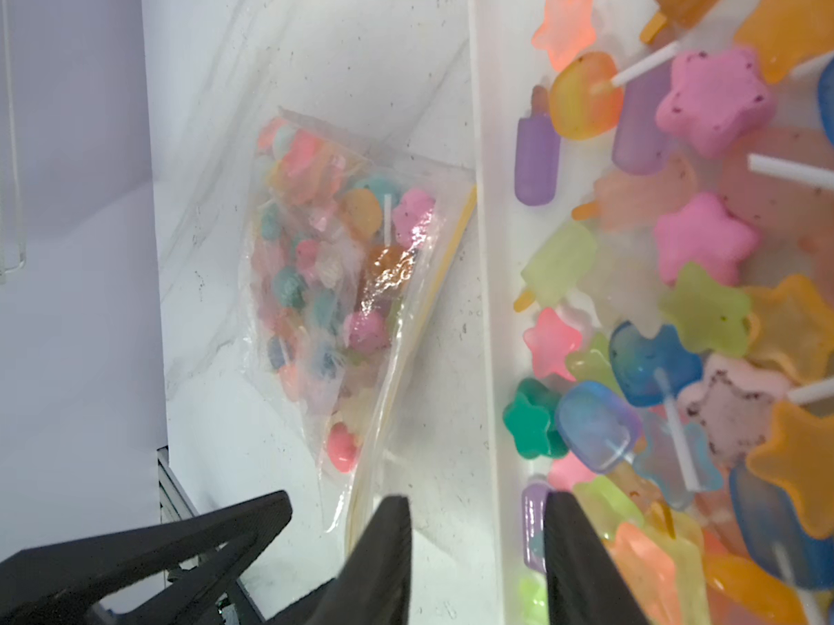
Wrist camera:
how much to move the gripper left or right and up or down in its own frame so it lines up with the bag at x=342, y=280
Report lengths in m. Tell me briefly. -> Move 0.064 m left and 0.023 m down.
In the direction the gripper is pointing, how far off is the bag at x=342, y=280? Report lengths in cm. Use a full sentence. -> The gripper's remaining advance to be level with the bag at x=342, y=280 is 13.3 cm.
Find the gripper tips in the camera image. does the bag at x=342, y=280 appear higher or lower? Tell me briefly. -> The bag at x=342, y=280 is higher in the camera image.
